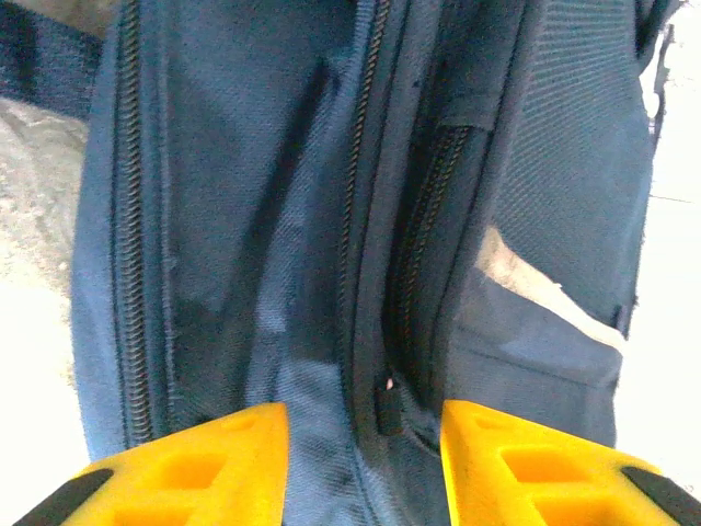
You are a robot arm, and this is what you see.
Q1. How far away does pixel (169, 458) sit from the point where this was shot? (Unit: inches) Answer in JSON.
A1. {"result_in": 2.7}

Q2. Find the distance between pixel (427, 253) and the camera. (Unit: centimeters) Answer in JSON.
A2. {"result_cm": 9.7}

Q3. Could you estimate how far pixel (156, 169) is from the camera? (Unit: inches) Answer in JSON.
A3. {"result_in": 3.6}

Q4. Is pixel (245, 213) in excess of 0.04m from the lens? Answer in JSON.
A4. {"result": true}

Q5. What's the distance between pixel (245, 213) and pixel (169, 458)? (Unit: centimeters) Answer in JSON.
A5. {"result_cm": 5.7}

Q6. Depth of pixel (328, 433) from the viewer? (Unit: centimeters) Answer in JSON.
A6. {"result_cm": 10.5}

